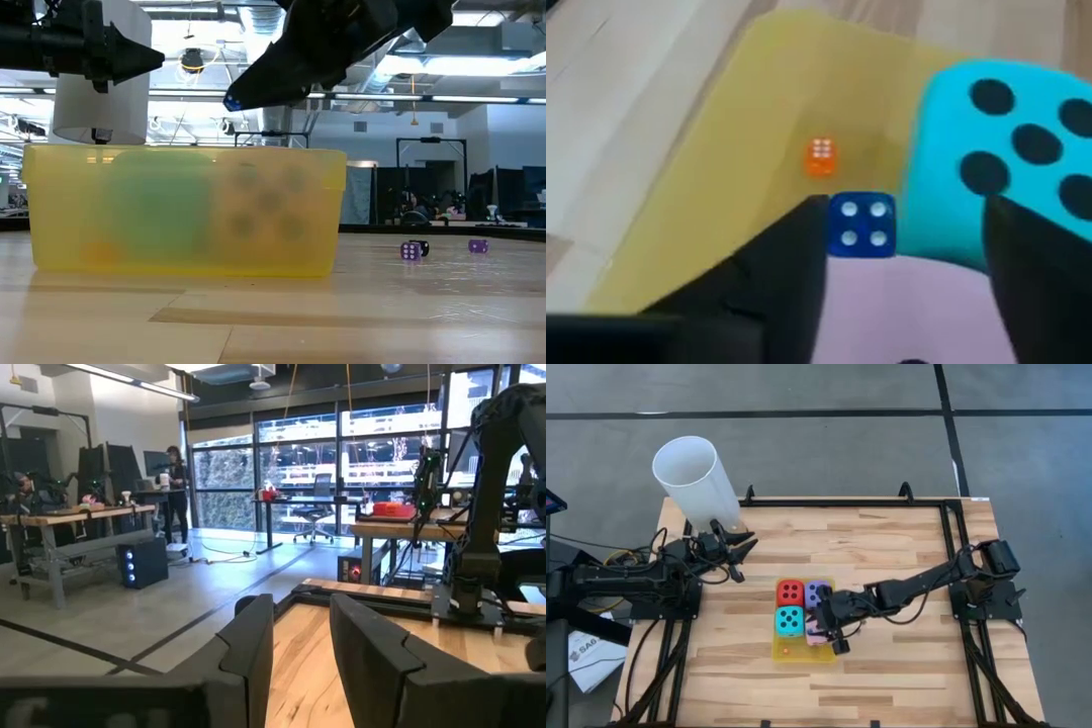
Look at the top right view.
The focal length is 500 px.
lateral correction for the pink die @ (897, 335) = 0.1 cm to the left
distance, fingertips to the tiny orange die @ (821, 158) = 13.4 cm
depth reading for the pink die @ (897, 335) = 13.2 cm
